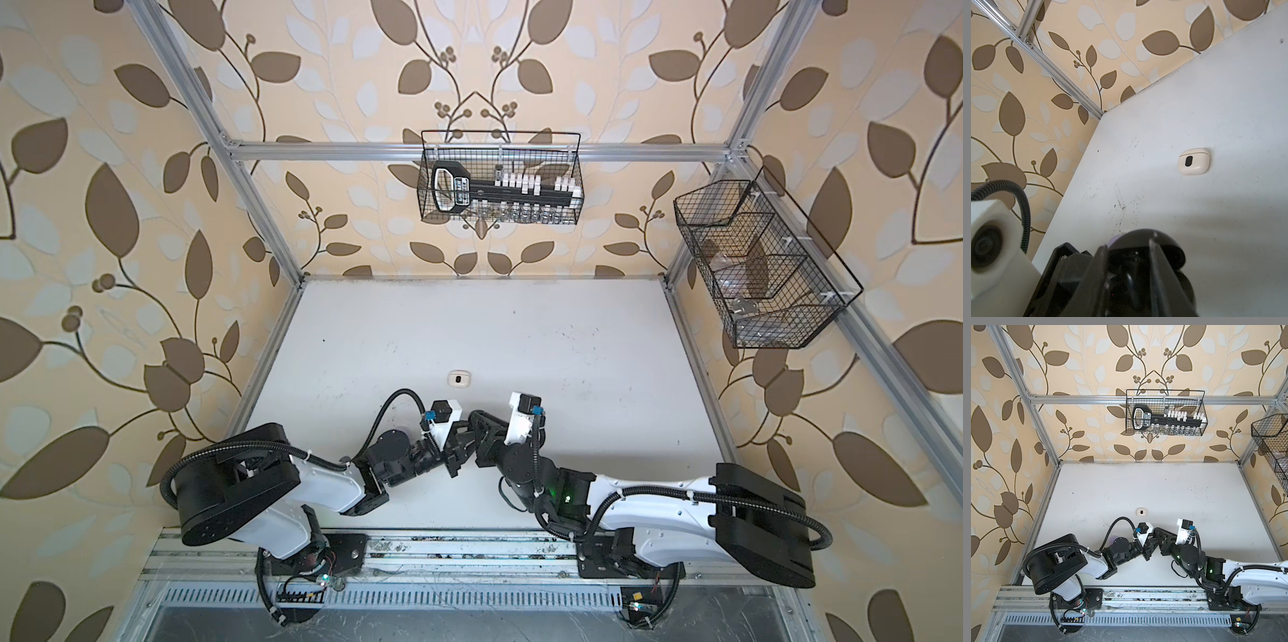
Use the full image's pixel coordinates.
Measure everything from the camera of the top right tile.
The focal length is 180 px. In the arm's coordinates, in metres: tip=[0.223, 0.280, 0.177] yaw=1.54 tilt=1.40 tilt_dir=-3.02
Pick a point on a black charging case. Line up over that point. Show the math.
Black charging case: pixel (1145, 247)
Going straight down, the gripper lands at: (1128, 256)
Gap right in the picture ≈ 0.009 m
Gap up in the picture ≈ 0.003 m
Picture right, in the arm's axes = (cos(yaw), sin(yaw)) = (cos(1.54), sin(1.54)) = (0.031, 1.000)
Picture up, in the arm's axes = (-sin(yaw), cos(yaw)) = (-1.000, 0.031)
Move = gap right × picture right + gap up × picture up = 0.009 × (0.031, 1.000) + 0.003 × (-1.000, 0.031) = (-0.003, 0.009) m
New position = tip + move = (0.223, 0.280) + (-0.003, 0.009) = (0.220, 0.289) m
Distance to move = √((-0.003)² + 0.009²) = 0.009 m
Already lined up (within 0.02 m)? 0.009 < 0.02, so yes
